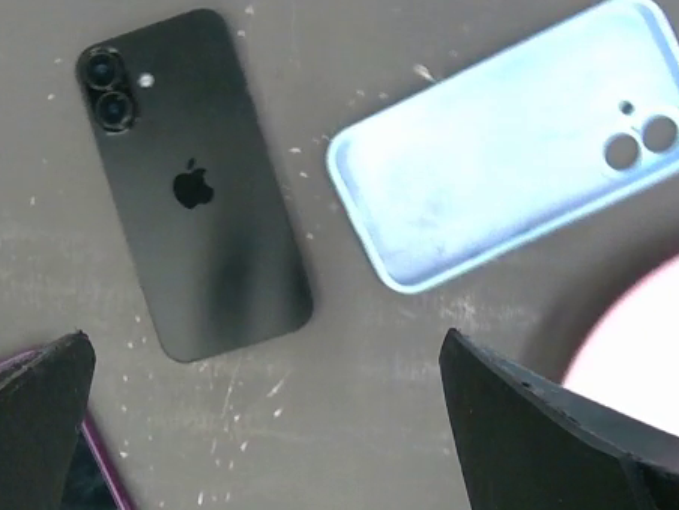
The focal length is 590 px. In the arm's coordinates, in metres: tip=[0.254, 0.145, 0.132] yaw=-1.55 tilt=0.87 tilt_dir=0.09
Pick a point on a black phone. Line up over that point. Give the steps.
Black phone: at (199, 202)
Spot straight below the gripper: (289, 311)
Gap right in the image ≈ -0.040 m
Gap up in the image ≈ 0.048 m
Image right, in the arm's axes = (cos(yaw), sin(yaw)) = (cos(-1.55), sin(-1.55)) = (0.021, -1.000)
Image up, in the arm's axes = (-sin(yaw), cos(yaw)) = (1.000, 0.021)
Move = gap right · image right + gap up · image up = -0.040 · (0.021, -1.000) + 0.048 · (1.000, 0.021) = (0.047, 0.041) m
Target = tip + move = (0.254, 0.145) + (0.047, 0.041) = (0.301, 0.186) m
Length of the move = √(0.047² + 0.041²) = 0.062 m
Lined up to begin with (within 0.02 m)? 0.062 ≥ 0.02, so no
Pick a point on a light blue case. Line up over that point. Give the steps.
Light blue case: at (493, 157)
Spot straight below the gripper: (289, 311)
Gap right in the image ≈ 0.089 m
Gap up in the image ≈ 0.068 m
Image right, in the arm's axes = (cos(yaw), sin(yaw)) = (cos(-1.55), sin(-1.55)) = (0.021, -1.000)
Image up, in the arm's axes = (-sin(yaw), cos(yaw)) = (1.000, 0.021)
Move = gap right · image right + gap up · image up = 0.089 · (0.021, -1.000) + 0.068 · (1.000, 0.021) = (0.070, -0.088) m
Target = tip + move = (0.254, 0.145) + (0.070, -0.088) = (0.324, 0.057) m
Length of the move = √(0.070² + (-0.088)²) = 0.112 m
Lined up to begin with (within 0.02 m)? 0.112 ≥ 0.02, so no
